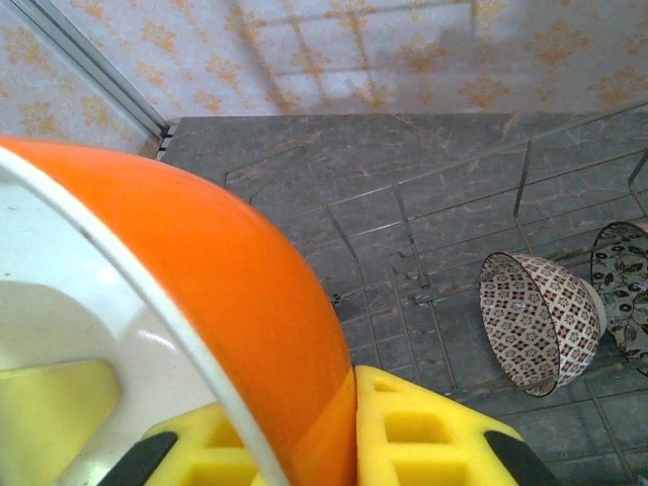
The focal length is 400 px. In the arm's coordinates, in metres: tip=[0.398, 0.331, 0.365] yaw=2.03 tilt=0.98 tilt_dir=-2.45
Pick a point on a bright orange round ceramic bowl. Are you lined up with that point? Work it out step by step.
Bright orange round ceramic bowl: pixel (244, 305)
Where the gripper would land if it went straight down: (329, 388)
Error right in the image ≈ 0.002 m
Error up in the image ≈ 0.006 m
Image right, in the arm's axes = (cos(yaw), sin(yaw)) = (cos(2.03), sin(2.03)) = (-0.443, 0.896)
Image up, in the arm's axes = (-sin(yaw), cos(yaw)) = (-0.896, -0.443)
Move = error right × image right + error up × image up = 0.002 × (-0.443, 0.896) + 0.006 × (-0.896, -0.443) = (-0.006, -0.001) m
Goal = tip + move = (0.398, 0.331) + (-0.006, -0.001) = (0.392, 0.330) m
Distance to move = √((-0.006)² + (-0.001)²) = 0.006 m
Lined up (within 0.02 m)? 0.006 < 0.02, so yes
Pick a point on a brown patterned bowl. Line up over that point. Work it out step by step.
Brown patterned bowl: pixel (537, 324)
Where the gripper would land if it went straight down: (329, 388)
Error right in the image ≈ 0.098 m
Error up in the image ≈ 0.087 m
Image right, in the arm's axes = (cos(yaw), sin(yaw)) = (cos(2.03), sin(2.03)) = (-0.443, 0.896)
Image up, in the arm's axes = (-sin(yaw), cos(yaw)) = (-0.896, -0.443)
Move = error right × image right + error up × image up = 0.098 × (-0.443, 0.896) + 0.087 × (-0.896, -0.443) = (-0.121, 0.049) m
Goal = tip + move = (0.398, 0.331) + (-0.121, 0.049) = (0.277, 0.380) m
Distance to move = √((-0.121)² + 0.049²) = 0.131 m
Lined up already (within 0.02 m)? 0.131 ≥ 0.02, so no
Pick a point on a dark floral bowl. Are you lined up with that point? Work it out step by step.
Dark floral bowl: pixel (623, 294)
Where the gripper would land if it went straight down: (329, 388)
Error right in the image ≈ 0.169 m
Error up in the image ≈ 0.104 m
Image right, in the arm's axes = (cos(yaw), sin(yaw)) = (cos(2.03), sin(2.03)) = (-0.443, 0.896)
Image up, in the arm's axes = (-sin(yaw), cos(yaw)) = (-0.896, -0.443)
Move = error right × image right + error up × image up = 0.169 × (-0.443, 0.896) + 0.104 × (-0.896, -0.443) = (-0.168, 0.105) m
Goal = tip + move = (0.398, 0.331) + (-0.168, 0.105) = (0.230, 0.436) m
Distance to move = √((-0.168)² + 0.105²) = 0.198 m
Lined up (within 0.02 m)? 0.198 ≥ 0.02, so no
